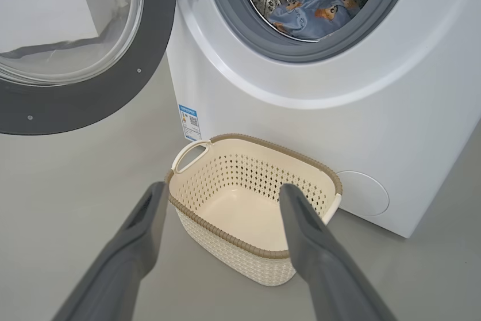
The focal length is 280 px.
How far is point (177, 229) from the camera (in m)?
0.571
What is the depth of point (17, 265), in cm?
53.2
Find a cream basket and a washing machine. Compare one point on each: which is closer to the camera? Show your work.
Cream basket: at (223, 188), depth ≈ 63.7 cm
Washing machine: at (16, 30), depth ≈ 36.6 cm
Comparison: 36.6 < 63.7
Closer: washing machine
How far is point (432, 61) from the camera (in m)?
0.333
